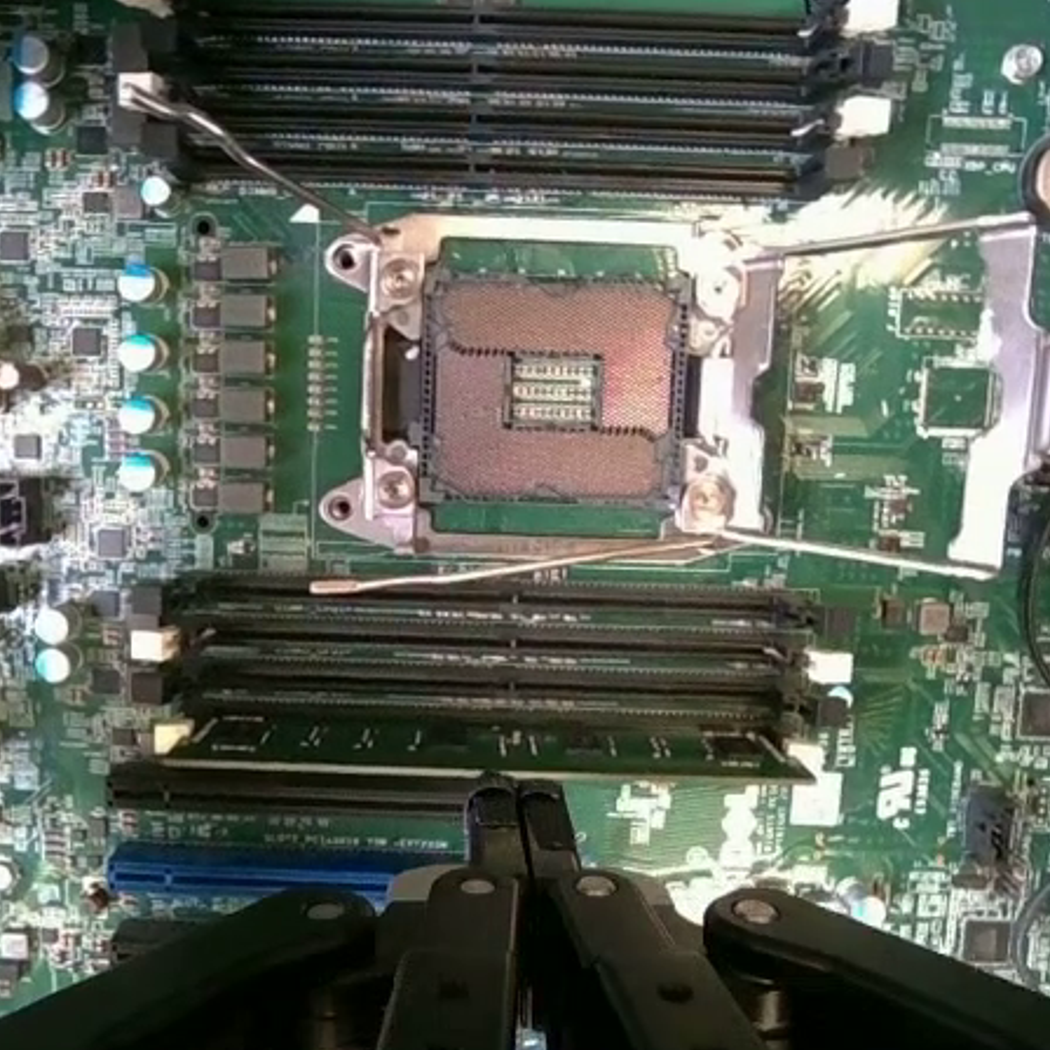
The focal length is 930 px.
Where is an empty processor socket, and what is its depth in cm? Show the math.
Pixel: (547, 390)
Opposite edges: (431, 386), (682, 391)
Size in the image = √((682 − 431)² + (391 − 386)²) = 251 px
Real size ≈ 5.6 cm
Depth = focal length × real size ÷ size in the image = 930 × 5.6 ÷ 251 = 20.7 cm
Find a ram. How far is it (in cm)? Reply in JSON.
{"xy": [498, 739], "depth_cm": 20.8}
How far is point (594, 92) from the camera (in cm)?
19.9
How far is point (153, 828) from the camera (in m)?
0.226
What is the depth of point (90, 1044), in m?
0.075
